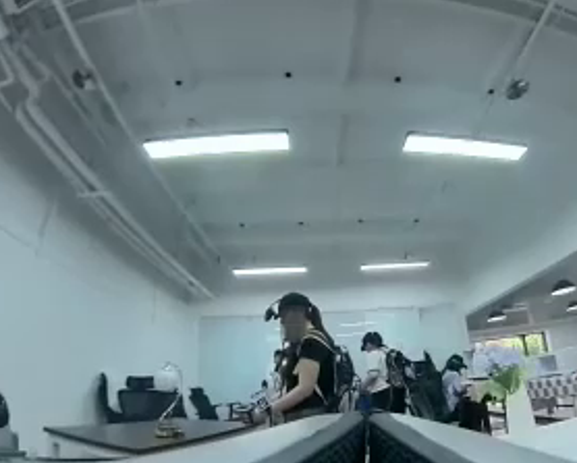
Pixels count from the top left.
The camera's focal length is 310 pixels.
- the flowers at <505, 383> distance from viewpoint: 23.8 in
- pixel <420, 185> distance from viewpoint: 169.4 in
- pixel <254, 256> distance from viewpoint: 242.1 in
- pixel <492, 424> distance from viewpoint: 150.1 in
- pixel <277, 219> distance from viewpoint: 209.9 in
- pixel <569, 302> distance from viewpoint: 179.4 in
